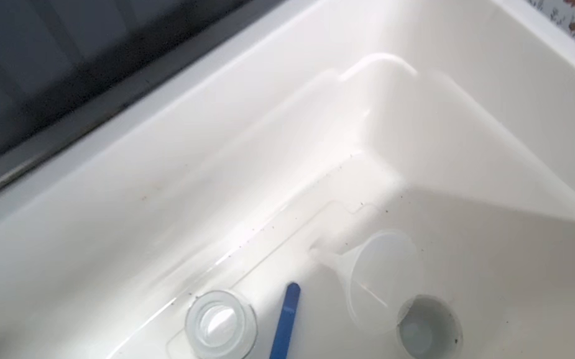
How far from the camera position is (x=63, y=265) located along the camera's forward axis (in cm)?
20.6

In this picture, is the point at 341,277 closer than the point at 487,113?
No

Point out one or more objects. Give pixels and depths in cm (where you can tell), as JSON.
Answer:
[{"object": "small clear glass vessel", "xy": [220, 327]}, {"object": "white plastic bin", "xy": [332, 36], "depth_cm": 23.7}]

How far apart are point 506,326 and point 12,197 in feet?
1.073

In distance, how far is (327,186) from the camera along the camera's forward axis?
355 mm

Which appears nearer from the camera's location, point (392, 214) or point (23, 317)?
point (23, 317)

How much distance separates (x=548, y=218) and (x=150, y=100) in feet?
0.755

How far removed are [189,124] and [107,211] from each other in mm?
56

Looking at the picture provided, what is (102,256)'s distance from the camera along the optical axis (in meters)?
0.223

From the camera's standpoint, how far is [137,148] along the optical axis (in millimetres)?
190

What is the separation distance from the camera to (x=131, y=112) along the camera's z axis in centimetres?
18.6

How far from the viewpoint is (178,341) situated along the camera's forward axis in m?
0.305

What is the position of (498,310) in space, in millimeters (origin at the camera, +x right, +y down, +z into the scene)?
(161, 94, 318)

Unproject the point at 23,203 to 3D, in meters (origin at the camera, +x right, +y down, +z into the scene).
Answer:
(-0.106, 0.009, 0.167)

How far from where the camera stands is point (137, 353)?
0.302m

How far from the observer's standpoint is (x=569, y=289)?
258mm

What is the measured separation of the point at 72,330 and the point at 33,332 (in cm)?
3.1

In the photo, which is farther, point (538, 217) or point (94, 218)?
point (538, 217)
